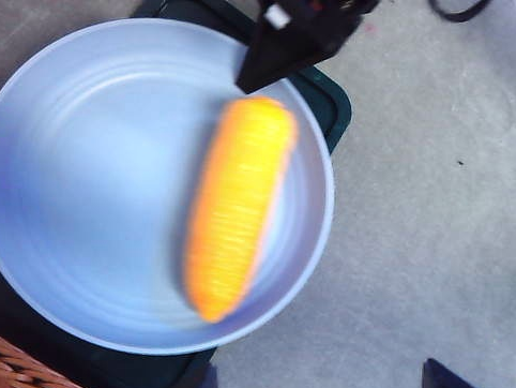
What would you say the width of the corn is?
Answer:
Approx. 1.9 inches
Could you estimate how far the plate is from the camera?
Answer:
Approx. 12.1 inches
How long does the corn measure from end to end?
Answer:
Approx. 5.7 inches
